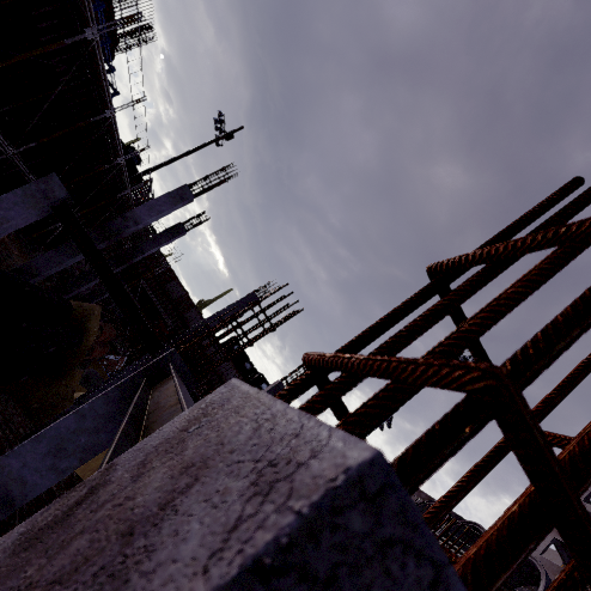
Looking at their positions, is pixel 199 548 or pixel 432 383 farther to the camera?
pixel 432 383

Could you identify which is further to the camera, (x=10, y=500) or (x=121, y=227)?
(x=121, y=227)

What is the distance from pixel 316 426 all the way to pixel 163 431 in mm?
479

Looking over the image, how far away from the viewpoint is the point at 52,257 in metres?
13.4

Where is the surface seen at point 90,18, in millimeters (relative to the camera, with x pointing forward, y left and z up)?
(10743, 5625, 7525)

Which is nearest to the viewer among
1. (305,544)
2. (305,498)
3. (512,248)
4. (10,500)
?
(305,544)

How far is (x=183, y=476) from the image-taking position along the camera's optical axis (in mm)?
440

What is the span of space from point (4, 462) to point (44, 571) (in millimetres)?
5130

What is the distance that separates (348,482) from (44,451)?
5339 mm

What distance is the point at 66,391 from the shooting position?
1274cm

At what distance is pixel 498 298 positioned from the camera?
0.61m

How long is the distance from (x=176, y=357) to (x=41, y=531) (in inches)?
180

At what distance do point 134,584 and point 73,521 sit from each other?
1.04 ft

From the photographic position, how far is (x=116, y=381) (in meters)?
9.12

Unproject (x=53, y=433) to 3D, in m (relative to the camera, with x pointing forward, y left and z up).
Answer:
(4.37, 2.90, -1.66)

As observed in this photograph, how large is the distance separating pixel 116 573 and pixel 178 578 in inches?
3.8

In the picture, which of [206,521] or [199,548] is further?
[206,521]

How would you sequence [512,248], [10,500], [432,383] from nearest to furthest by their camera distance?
[432,383] → [512,248] → [10,500]

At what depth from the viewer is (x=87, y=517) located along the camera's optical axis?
1.62 feet

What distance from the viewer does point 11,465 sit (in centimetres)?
419

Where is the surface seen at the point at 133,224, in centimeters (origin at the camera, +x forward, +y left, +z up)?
(1445, 615, 265)

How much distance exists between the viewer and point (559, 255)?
66 centimetres

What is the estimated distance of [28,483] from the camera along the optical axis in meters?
4.22
